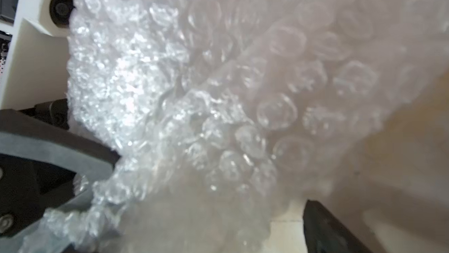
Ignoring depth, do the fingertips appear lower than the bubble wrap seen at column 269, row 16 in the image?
Yes

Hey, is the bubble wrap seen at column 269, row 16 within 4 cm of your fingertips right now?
No

